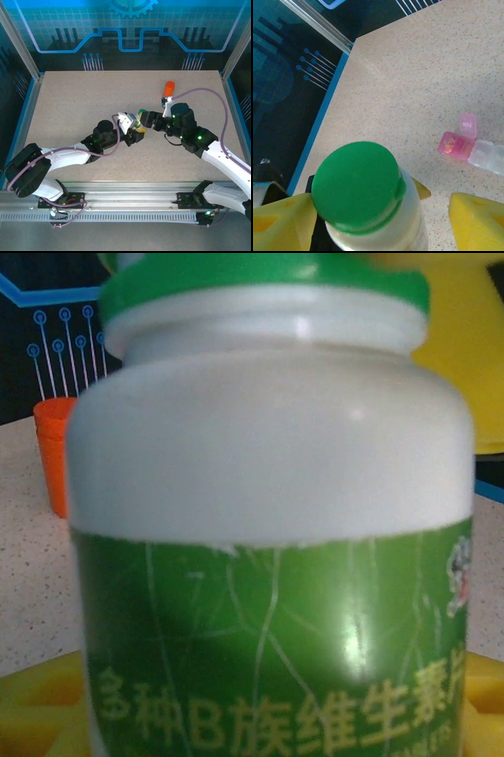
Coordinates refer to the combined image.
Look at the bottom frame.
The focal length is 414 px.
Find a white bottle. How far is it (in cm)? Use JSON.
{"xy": [274, 513], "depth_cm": 4.3}
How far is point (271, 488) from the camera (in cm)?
4.3
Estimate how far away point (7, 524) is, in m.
0.392
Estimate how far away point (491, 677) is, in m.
0.065
